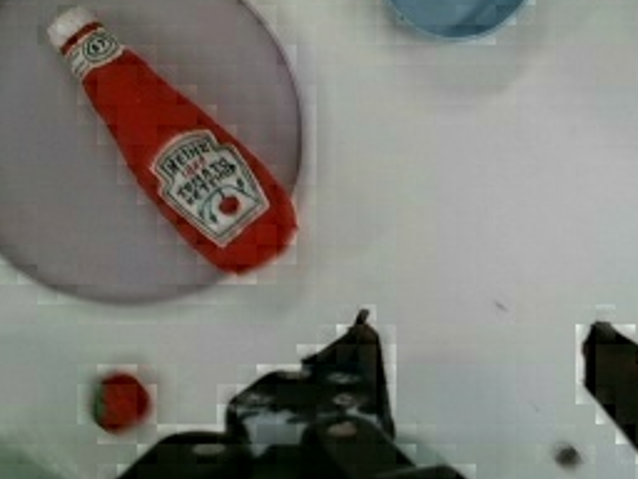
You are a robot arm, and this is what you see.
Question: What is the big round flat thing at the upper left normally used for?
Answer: Serving or holding food

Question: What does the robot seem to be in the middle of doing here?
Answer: It seems to be picking up or arranging items on a white table.

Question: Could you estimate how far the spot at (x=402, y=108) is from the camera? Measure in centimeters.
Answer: 54.9

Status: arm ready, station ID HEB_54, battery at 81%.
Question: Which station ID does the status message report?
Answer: HEB_54

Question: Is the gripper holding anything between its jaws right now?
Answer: No, it's empty.

